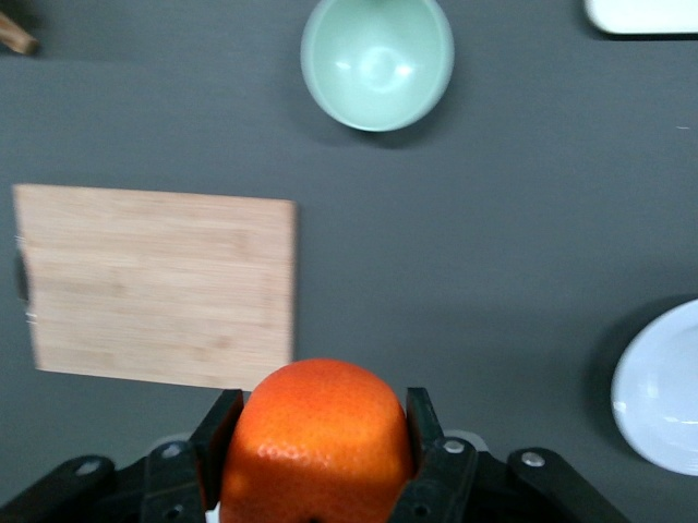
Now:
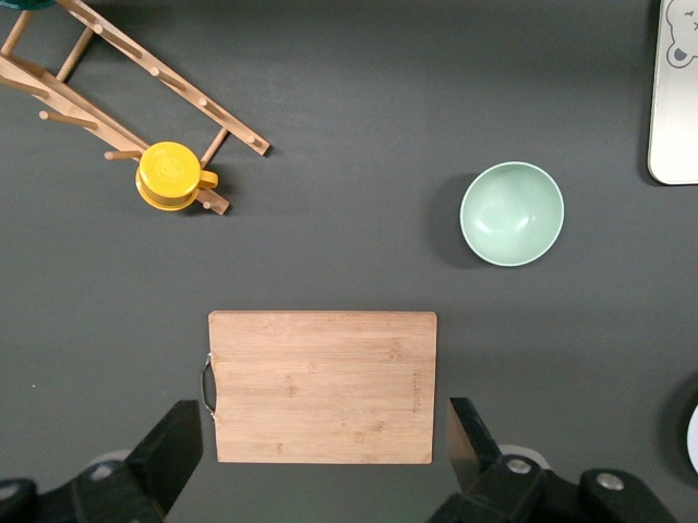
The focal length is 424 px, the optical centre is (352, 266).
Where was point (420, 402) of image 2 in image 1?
[272, 316]
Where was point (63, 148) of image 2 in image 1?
out of view
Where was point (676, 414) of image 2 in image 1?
[606, 362]
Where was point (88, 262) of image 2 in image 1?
out of view
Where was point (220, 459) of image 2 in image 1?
[41, 367]
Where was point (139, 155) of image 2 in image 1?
out of view
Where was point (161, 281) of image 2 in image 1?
out of view
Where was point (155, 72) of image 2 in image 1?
out of view
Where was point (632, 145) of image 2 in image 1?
out of view
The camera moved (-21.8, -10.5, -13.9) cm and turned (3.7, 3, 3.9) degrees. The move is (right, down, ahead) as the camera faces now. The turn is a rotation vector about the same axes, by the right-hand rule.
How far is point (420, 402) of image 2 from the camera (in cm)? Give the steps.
In image 1: (272, 316)
Lens distortion: small
Without the rotation = (272, 316) rotated by (-3.7, -3, -3.9) degrees = (252, 351)
Disparity in x = 252 - 420 = -168 px
Pixels from centre = 252 - 352 = -100 px
Depth = (focal length * move right - pixels from centre * move ahead) / disparity = (424 * (-21.8) - (-100) * (-13.9)) / (-168) = (-9243.2 - 1390) / (-168) = -10633.2 / (-168) = 63.3 cm
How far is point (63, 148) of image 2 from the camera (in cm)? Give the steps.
In image 1: out of view, so can't triangulate
Estimated depth: about 59.0 cm
